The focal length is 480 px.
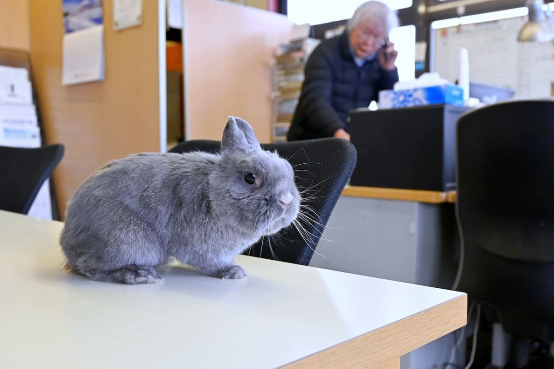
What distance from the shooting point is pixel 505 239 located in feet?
4.54

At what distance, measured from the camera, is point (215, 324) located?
45 centimetres

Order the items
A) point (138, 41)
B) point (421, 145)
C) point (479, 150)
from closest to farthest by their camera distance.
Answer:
point (479, 150) → point (421, 145) → point (138, 41)

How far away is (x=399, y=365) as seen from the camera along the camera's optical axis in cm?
51

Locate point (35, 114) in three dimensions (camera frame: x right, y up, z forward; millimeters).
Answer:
(-1468, 426, 2914)

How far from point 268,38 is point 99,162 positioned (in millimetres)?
1248

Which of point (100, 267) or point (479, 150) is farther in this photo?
point (479, 150)

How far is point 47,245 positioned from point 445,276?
1.40 metres

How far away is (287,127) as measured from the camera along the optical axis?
292 cm

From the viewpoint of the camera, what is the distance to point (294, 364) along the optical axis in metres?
0.36

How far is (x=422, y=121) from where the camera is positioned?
1664 millimetres

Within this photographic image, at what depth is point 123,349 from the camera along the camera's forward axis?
387 millimetres

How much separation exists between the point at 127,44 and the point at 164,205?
6.48 ft

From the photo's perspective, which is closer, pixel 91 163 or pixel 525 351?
pixel 525 351

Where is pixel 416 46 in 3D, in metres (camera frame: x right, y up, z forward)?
(0.86, 0.85, 2.96)

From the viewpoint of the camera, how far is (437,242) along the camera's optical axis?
1.72 meters

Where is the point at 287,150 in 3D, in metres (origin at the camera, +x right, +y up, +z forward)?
(0.02, 0.07, 0.93)

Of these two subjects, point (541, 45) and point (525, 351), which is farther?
point (541, 45)

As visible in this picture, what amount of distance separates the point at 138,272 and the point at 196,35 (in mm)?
2122

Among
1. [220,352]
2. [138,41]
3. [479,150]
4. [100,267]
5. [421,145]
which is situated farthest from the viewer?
[138,41]

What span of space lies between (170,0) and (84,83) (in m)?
0.69

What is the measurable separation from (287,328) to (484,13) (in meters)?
2.82

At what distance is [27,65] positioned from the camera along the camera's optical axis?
9.95 ft
